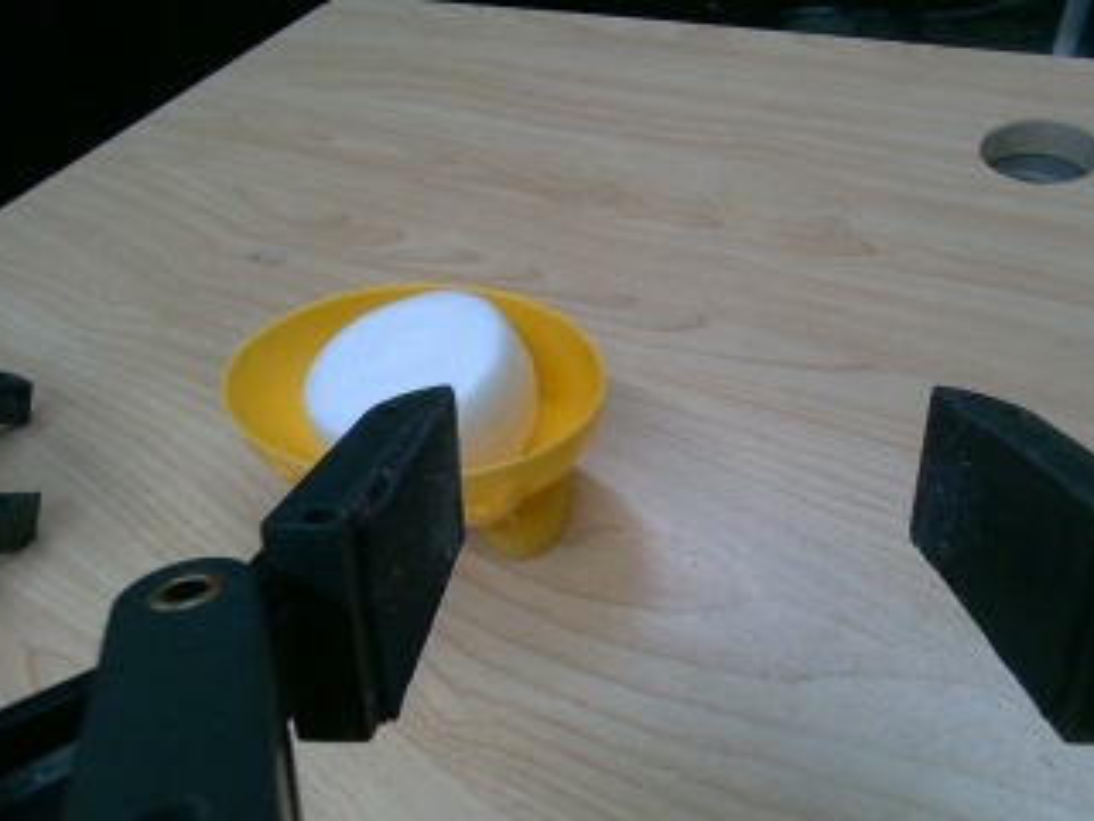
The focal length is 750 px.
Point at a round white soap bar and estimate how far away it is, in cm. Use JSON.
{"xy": [435, 340], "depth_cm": 21.6}
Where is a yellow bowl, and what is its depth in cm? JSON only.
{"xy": [521, 487], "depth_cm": 20.2}
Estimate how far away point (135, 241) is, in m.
0.41
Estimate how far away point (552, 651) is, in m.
0.22
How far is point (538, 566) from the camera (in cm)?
23.6
